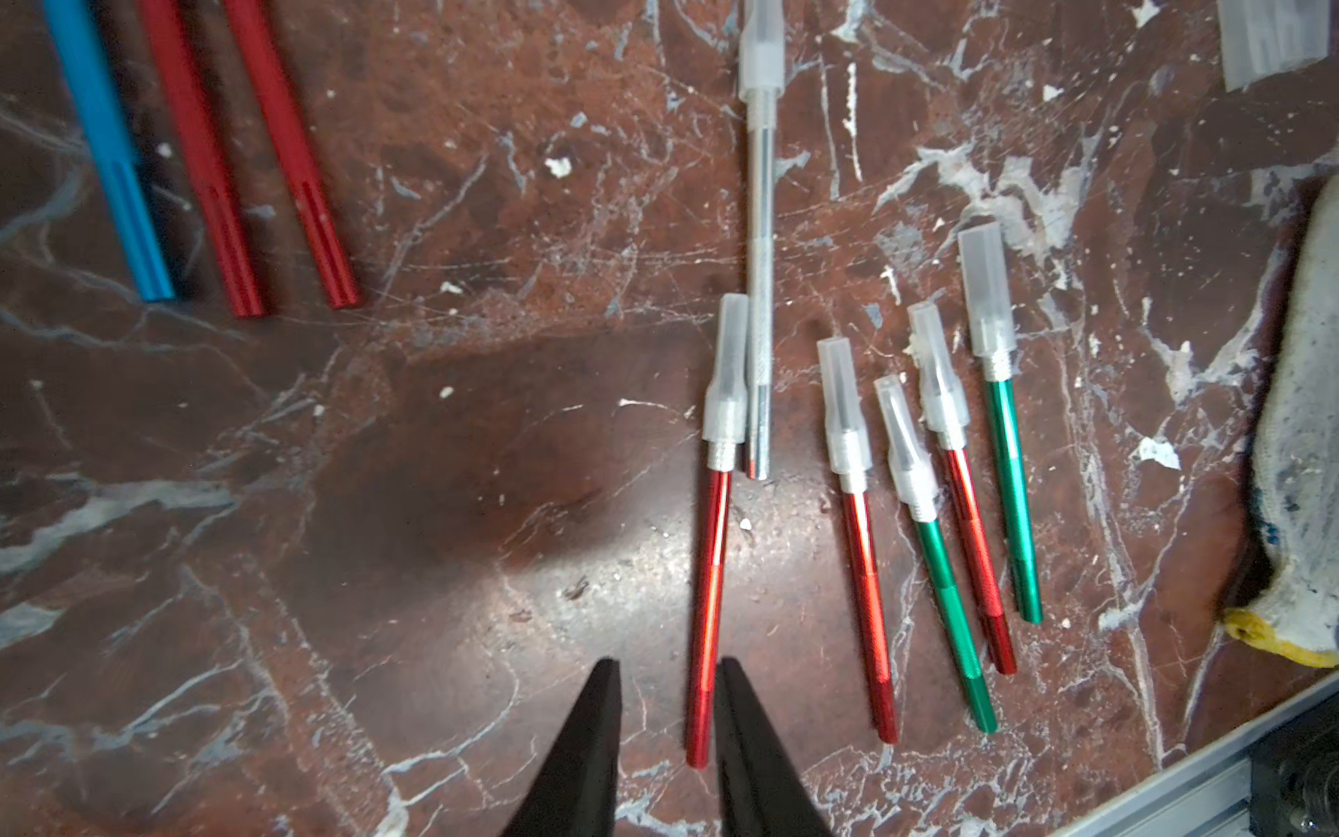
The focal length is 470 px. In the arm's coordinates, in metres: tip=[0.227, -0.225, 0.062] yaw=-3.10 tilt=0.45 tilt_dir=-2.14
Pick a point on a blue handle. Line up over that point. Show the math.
Blue handle: at (114, 172)
Spot straight below the gripper: (622, 572)
Error right in the image ≈ -0.109 m
Error up in the image ≈ 0.098 m
Image right, in the arm's axes = (cos(yaw), sin(yaw)) = (cos(-3.10), sin(-3.10)) = (-0.999, -0.042)
Image up, in the arm's axes = (-sin(yaw), cos(yaw)) = (0.042, -0.999)
Move = error right × image right + error up × image up = -0.109 × (-0.999, -0.042) + 0.098 × (0.042, -0.999) = (0.113, -0.093) m
New position = tip + move = (0.227, -0.225) + (0.113, -0.093) = (0.340, -0.318) m
Length of the move = √(0.113² + (-0.093)²) = 0.146 m
Lined up already (within 0.02 m)? 0.146 ≥ 0.02, so no
